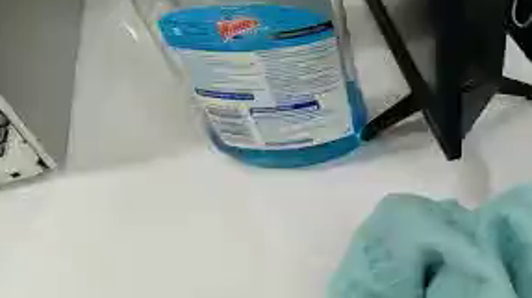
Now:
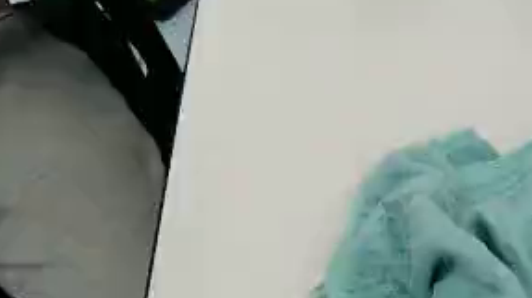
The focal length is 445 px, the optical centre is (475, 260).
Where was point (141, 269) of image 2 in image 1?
out of view
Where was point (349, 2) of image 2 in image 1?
out of view
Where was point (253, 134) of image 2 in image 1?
out of view
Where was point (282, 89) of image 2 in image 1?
out of view
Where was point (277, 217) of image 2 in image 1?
out of view
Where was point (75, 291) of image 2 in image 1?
out of view
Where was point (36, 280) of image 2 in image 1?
out of view
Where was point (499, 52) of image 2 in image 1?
out of view
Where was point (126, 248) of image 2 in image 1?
out of view
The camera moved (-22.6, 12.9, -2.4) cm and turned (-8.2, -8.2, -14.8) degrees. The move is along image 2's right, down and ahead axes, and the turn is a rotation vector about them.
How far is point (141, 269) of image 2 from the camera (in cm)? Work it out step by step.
In image 1: out of view, so can't triangulate
Depth ~ 41.5 cm
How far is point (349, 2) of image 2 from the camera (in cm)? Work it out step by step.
In image 1: out of view, so can't triangulate
Depth ~ 29.9 cm
